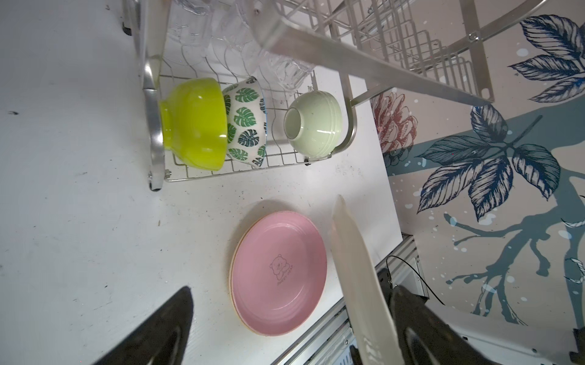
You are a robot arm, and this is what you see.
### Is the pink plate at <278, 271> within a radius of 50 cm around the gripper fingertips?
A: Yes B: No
A: Yes

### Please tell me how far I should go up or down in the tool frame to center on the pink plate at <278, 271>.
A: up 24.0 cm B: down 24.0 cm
B: down 24.0 cm

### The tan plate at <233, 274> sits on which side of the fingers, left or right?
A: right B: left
B: left

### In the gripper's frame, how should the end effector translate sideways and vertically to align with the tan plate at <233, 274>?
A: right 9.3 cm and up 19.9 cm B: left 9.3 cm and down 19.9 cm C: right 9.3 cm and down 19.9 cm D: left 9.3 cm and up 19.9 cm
B: left 9.3 cm and down 19.9 cm

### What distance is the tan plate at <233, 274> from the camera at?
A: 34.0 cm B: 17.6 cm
A: 34.0 cm

